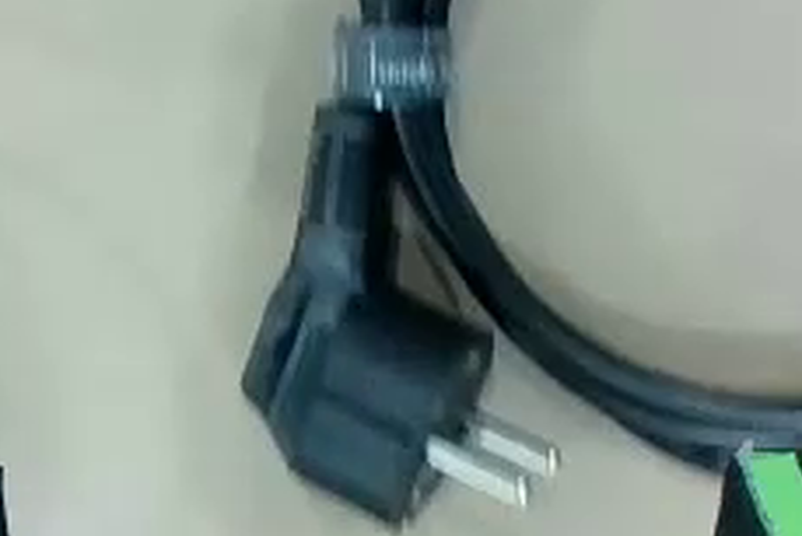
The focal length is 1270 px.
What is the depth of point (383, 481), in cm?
20.4
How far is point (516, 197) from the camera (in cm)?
22.4
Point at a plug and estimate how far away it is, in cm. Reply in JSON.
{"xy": [362, 380], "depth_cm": 20.3}
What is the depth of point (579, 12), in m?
0.219
